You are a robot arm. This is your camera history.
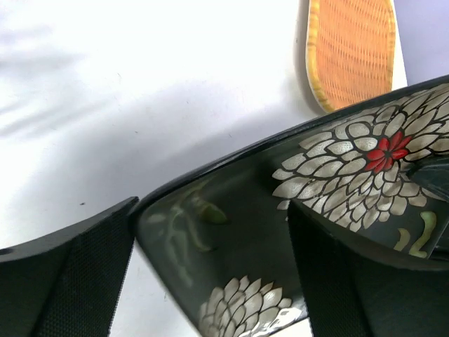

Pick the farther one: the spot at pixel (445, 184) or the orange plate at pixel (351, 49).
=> The orange plate at pixel (351, 49).
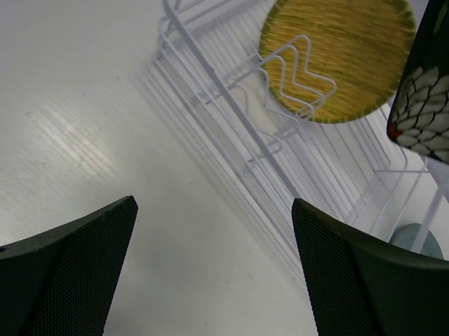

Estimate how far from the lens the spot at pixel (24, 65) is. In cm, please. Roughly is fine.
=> 25 cm.
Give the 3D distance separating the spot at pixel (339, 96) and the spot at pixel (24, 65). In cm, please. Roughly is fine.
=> 34 cm.
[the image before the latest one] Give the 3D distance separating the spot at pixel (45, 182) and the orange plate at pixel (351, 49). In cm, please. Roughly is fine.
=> 36 cm.
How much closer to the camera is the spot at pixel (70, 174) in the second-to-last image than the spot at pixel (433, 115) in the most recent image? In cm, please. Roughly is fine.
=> 8 cm.
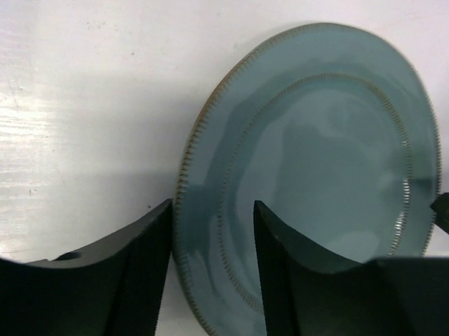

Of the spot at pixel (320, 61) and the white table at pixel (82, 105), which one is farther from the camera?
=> The spot at pixel (320, 61).
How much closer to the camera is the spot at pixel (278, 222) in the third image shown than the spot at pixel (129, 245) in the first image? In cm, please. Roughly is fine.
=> 3 cm.
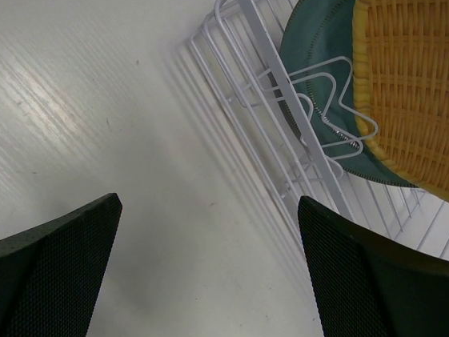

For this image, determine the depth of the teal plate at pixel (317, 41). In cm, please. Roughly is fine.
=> 27 cm.
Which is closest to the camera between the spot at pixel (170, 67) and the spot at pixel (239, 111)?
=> The spot at pixel (170, 67).
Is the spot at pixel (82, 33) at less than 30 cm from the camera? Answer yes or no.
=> Yes.
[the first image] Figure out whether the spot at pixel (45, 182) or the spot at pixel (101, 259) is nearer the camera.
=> The spot at pixel (101, 259).
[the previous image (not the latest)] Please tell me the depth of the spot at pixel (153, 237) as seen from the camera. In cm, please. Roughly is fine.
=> 10 cm.
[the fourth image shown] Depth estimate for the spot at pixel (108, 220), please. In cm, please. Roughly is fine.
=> 13 cm.
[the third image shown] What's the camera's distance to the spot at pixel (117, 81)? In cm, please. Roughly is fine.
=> 13 cm.
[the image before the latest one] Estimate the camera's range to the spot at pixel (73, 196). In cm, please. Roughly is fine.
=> 12 cm.
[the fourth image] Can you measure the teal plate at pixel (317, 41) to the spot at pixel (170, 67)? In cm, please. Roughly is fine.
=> 13 cm.
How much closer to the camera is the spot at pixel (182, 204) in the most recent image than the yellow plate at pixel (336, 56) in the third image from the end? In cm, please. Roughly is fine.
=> 5 cm.
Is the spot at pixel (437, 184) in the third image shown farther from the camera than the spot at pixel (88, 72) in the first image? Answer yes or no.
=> Yes.
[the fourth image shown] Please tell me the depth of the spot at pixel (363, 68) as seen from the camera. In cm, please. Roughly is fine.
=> 26 cm.
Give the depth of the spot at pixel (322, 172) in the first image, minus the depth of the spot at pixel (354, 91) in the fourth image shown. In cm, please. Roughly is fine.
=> -13 cm.
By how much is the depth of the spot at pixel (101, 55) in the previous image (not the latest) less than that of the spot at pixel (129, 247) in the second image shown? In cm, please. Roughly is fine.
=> 16 cm.
